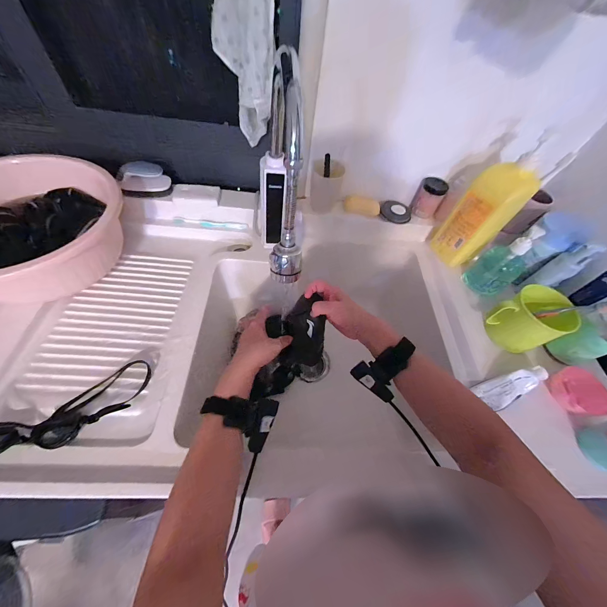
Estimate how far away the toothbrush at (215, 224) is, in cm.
65.3
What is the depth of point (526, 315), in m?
0.468
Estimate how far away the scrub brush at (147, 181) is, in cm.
60.1
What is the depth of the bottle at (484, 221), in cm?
57.8
